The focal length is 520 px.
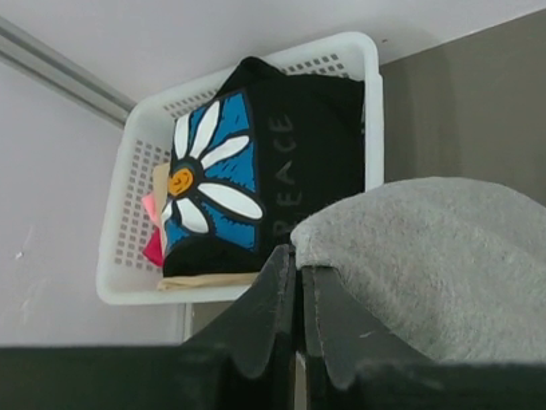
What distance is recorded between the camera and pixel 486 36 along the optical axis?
1.795ft

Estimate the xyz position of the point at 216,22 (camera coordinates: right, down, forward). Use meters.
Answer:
(-0.060, -0.195, 0.554)

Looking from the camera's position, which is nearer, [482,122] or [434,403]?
[434,403]

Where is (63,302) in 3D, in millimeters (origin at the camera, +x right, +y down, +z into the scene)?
(-230, 106, 587)

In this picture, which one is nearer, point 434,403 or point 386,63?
point 434,403

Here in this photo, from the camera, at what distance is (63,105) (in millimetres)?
632

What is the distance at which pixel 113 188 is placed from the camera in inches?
25.64

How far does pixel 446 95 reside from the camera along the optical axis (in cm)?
55.3

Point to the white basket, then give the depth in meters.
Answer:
(126, 217), 0.647 meters

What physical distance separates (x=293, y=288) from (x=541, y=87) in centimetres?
48.6

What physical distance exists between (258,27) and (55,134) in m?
0.27

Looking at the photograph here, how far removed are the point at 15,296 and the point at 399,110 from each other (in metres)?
0.45

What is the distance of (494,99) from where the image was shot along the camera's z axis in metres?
0.52

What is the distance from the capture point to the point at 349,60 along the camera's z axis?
537 millimetres

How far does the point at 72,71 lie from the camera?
0.62 meters

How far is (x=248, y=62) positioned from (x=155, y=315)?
1.138 ft

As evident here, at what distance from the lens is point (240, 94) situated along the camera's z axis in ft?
1.93

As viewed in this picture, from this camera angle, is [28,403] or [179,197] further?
[179,197]
